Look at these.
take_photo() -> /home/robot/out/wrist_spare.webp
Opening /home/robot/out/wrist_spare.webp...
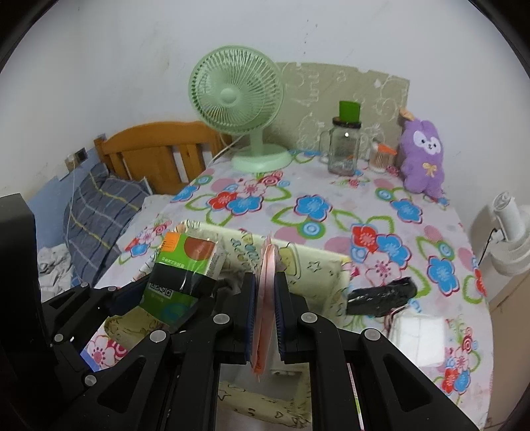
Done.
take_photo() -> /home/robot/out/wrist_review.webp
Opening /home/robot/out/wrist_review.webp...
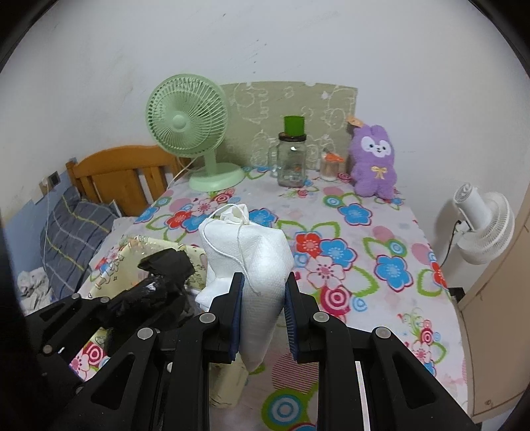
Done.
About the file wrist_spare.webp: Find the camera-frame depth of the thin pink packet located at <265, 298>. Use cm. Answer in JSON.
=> {"estimate_cm": 11.9}
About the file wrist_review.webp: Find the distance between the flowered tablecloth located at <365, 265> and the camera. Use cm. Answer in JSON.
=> {"estimate_cm": 32.2}
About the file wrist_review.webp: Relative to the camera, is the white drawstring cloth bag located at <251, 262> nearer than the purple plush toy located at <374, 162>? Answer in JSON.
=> {"estimate": true}
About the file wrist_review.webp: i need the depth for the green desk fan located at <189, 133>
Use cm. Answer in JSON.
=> {"estimate_cm": 40.9}
